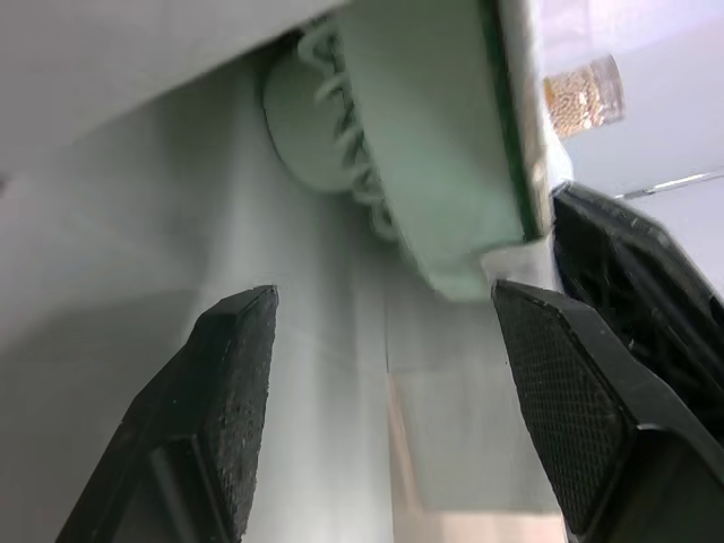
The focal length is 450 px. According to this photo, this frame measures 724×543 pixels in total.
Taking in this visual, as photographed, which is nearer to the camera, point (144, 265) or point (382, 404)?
point (144, 265)

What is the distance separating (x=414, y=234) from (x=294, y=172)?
0.271 ft

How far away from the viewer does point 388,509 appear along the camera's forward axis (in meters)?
0.202

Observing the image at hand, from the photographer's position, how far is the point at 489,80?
2.81 inches

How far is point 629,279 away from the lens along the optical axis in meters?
0.123

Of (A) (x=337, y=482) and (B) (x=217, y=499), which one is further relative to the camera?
(A) (x=337, y=482)

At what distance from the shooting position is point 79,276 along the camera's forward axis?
0.275 ft

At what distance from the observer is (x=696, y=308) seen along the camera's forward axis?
0.396 feet

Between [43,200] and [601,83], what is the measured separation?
0.418 meters

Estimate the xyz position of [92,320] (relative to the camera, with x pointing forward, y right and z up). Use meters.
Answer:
(0.084, -0.052, -0.009)

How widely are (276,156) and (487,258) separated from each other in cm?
9.7

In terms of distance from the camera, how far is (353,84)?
0.078 m

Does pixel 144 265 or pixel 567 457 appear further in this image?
pixel 144 265

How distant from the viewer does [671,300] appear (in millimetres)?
122

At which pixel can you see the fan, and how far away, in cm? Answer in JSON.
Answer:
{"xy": [436, 147], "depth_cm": 8.2}

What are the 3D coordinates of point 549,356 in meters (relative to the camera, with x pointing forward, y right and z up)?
(0.075, 0.031, -0.014)

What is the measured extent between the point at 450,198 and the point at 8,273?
0.261ft

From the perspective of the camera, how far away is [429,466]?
8.88 inches
